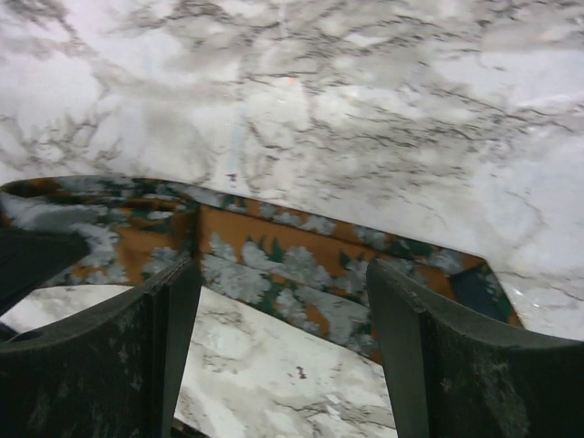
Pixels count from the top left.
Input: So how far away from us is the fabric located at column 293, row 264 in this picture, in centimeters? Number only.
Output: 21.6
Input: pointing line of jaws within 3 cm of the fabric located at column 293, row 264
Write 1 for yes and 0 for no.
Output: 0
